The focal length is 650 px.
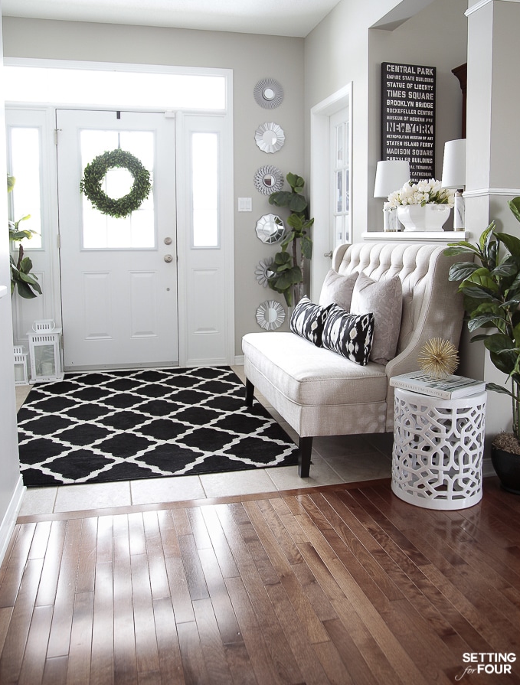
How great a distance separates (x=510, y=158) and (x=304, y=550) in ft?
6.21

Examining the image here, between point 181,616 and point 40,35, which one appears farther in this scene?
point 40,35

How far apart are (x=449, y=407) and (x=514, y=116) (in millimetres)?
1326

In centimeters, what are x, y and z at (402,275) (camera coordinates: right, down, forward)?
(73, -34, 332)

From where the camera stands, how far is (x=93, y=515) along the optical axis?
2633 mm

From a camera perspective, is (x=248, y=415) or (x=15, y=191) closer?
(x=248, y=415)

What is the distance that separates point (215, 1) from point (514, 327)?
10.7ft

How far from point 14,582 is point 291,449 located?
5.35ft

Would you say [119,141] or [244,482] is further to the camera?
[119,141]

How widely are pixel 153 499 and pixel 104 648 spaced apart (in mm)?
1057

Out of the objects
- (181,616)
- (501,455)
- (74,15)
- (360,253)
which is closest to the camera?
(181,616)

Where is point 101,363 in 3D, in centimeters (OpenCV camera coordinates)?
(-131, 17, 536)

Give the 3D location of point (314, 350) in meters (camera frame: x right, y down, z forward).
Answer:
(0.29, 0.04, 3.48)

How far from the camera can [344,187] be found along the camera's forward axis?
5006 mm

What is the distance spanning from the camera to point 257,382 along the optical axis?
380cm

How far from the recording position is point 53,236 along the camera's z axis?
5135 millimetres

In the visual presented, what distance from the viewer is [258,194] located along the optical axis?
545 centimetres

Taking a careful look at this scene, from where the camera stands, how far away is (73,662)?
172 cm

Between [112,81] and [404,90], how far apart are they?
7.66 feet

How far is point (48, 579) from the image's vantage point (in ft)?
7.01

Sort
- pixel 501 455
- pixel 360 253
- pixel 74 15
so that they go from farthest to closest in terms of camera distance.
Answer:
pixel 74 15 → pixel 360 253 → pixel 501 455

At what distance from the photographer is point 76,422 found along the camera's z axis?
3.90 metres

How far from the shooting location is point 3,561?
88.7 inches
